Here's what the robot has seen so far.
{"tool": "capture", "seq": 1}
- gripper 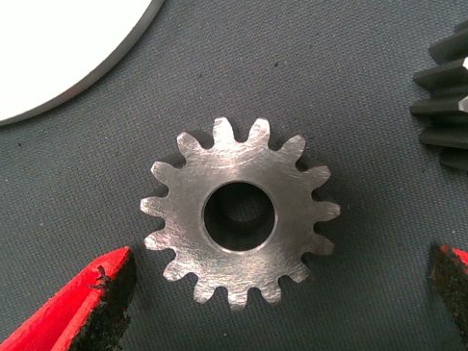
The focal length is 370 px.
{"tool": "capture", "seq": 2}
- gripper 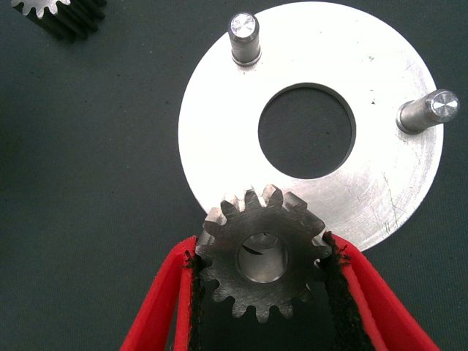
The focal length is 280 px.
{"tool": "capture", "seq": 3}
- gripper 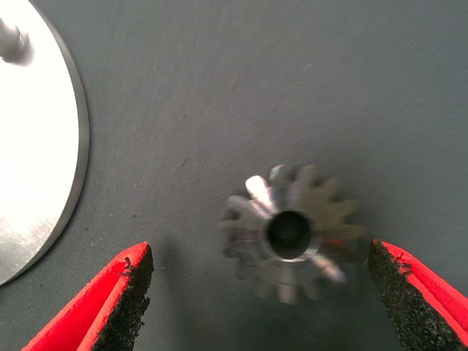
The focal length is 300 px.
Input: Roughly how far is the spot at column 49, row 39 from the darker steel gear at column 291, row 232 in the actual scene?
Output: 10.9 cm
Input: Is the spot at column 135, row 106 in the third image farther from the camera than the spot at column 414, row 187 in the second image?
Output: no
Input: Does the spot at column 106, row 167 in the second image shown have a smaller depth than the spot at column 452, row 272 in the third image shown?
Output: no
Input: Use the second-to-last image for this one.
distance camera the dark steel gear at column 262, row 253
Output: 9.9 cm
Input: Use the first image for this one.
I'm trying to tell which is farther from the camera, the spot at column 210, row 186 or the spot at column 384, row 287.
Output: the spot at column 384, row 287
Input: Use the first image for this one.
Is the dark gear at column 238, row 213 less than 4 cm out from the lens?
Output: no
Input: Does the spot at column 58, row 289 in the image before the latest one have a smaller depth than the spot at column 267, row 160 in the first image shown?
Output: no
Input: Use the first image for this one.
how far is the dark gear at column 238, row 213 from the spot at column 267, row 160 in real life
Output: 2.8 cm
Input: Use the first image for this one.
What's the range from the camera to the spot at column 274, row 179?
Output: 7.6 cm
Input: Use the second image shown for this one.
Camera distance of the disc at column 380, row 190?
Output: 13.9 cm
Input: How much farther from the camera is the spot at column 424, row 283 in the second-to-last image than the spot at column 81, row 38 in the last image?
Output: 3.0 cm
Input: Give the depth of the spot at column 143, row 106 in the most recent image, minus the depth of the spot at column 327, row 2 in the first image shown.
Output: 2.1 cm
